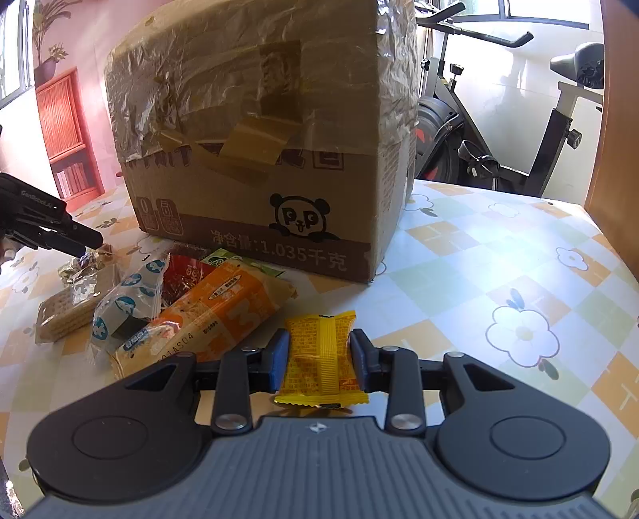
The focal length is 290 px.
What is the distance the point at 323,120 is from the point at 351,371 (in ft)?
0.451

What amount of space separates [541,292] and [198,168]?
11.87 inches

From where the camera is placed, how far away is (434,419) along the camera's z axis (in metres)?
0.126

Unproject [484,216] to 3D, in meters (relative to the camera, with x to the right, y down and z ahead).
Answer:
(0.193, -0.053, 0.306)

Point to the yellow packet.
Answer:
(322, 355)

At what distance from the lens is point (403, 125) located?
0.705 feet

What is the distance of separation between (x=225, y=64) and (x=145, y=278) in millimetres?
159

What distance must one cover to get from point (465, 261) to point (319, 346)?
16.8 cm

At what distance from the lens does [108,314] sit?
158 millimetres

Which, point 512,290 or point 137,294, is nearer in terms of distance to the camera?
point 137,294

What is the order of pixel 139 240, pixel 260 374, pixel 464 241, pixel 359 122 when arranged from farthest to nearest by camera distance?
pixel 139 240
pixel 464 241
pixel 359 122
pixel 260 374

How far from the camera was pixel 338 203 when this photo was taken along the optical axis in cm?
19.2

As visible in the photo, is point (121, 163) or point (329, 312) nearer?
point (329, 312)

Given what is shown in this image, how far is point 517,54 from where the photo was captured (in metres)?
0.770

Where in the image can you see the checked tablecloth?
[499,256]

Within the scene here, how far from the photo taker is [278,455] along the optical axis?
4.6 centimetres

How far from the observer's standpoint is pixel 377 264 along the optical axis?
222 mm

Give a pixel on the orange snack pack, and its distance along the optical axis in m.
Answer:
[224, 315], 0.158 m

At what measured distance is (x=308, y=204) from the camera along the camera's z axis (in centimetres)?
20.1

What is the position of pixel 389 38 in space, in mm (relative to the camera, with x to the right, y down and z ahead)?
(44, -138, 141)

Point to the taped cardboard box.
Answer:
(260, 132)
